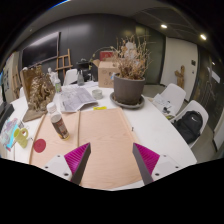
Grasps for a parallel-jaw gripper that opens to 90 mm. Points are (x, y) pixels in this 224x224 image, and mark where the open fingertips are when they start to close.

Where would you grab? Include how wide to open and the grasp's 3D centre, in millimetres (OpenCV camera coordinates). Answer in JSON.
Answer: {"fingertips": [[46, 115], [60, 108]], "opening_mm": 62, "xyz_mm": [-227, 2, 278]}

